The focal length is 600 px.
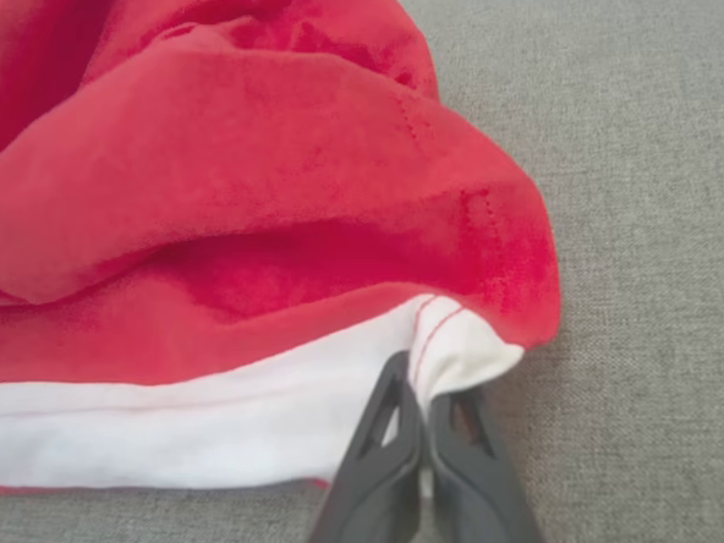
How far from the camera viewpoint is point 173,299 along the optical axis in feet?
0.526

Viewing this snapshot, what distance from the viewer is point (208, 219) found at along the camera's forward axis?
0.149 m

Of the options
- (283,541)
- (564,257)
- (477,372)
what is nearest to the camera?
(477,372)

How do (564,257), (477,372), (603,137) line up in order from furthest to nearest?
1. (603,137)
2. (564,257)
3. (477,372)

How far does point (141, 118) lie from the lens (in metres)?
0.152

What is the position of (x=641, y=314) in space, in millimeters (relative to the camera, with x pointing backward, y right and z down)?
(-135, 67, 10)

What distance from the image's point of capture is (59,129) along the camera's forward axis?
16.6cm

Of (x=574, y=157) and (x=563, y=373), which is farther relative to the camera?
(x=574, y=157)

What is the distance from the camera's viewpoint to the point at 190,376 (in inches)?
5.97

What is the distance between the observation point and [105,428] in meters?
0.152

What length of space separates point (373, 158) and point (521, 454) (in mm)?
74

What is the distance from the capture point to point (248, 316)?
15.5 centimetres

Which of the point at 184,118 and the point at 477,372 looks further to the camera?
the point at 184,118

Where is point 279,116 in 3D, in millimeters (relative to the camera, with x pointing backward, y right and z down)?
(-144, -18, -34)

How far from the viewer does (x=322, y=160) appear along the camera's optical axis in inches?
5.59

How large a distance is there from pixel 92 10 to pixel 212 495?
0.174m

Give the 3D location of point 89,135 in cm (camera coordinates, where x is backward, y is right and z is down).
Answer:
(-15.8, -6.4, -3.2)

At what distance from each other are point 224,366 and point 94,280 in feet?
0.159

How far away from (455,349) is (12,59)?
0.641 ft

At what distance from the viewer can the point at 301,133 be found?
14.3 cm

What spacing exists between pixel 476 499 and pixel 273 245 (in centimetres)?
9.9

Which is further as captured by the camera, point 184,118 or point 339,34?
point 339,34

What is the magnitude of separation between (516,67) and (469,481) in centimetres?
19.7
